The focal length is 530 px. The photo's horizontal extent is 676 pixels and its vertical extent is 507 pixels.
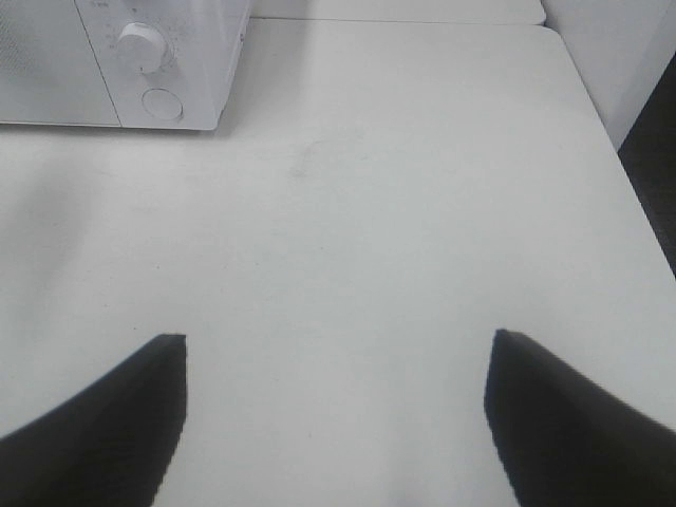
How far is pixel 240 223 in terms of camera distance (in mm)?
454

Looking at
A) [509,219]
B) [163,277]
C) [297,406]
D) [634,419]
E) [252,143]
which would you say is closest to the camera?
[634,419]

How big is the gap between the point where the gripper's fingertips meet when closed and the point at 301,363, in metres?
0.257

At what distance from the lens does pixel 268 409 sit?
0.347m

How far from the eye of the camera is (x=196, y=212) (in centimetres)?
46.1

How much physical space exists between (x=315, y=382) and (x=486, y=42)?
49.6 centimetres

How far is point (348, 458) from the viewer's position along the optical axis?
1.075 ft

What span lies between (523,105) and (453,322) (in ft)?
0.983

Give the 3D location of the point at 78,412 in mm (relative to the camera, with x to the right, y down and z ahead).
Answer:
(-40, 28, 83)

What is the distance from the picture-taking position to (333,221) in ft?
1.503

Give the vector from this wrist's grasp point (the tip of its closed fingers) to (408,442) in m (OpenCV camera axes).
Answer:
(0.044, 0.100, 0.215)

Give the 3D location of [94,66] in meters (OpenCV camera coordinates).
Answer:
(-0.208, -0.143, 0.456)

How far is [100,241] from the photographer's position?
0.439m

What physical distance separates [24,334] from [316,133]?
1.009 ft

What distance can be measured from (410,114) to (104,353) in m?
0.370

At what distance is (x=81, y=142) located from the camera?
1.701ft

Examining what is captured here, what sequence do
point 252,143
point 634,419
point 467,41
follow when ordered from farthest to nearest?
point 467,41, point 252,143, point 634,419

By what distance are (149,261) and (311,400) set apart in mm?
176

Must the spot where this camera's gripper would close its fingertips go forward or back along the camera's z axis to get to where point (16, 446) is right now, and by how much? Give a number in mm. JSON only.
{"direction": "back", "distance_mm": 47}

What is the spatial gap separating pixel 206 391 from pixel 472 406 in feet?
0.582

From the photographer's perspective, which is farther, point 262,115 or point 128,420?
point 262,115

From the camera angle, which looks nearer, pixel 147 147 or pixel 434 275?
pixel 434 275

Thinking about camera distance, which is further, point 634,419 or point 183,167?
point 183,167

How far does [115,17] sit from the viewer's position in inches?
16.55

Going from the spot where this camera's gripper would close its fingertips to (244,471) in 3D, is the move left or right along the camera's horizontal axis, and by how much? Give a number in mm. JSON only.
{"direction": "left", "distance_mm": 57}

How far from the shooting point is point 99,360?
1.208ft

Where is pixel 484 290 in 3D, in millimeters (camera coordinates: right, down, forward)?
(114, 45, 413)
